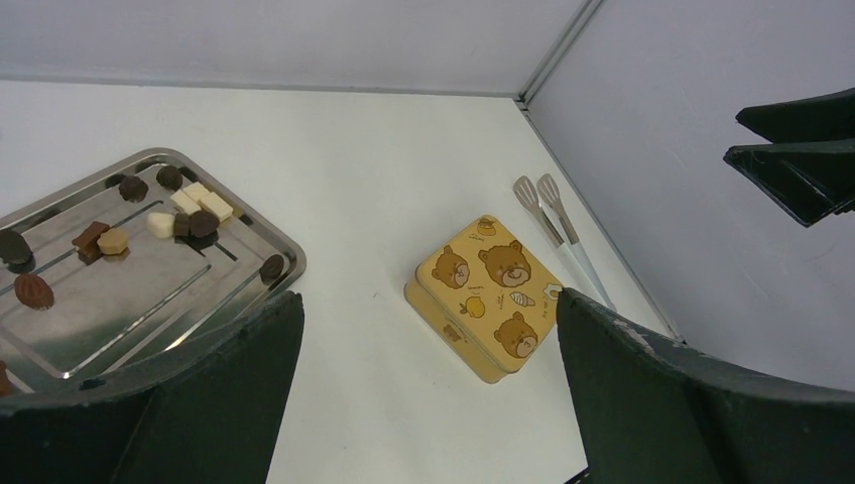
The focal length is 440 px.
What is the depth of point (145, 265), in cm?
48.3
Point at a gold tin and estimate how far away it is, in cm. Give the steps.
Position in the image: (482, 289)
Opposite edges: (439, 249), (536, 346)
Size in the image = sqrt((536 - 439)^2 + (346 - 249)^2) = 137 px
Physical size ≈ 17.9 cm
Depth = focal length * physical size / size in the image = 440 * 17.9 / 137 = 57.5 cm
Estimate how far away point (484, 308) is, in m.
0.569
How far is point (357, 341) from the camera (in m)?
0.536
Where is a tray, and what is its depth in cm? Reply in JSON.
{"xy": [149, 297], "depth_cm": 46.7}
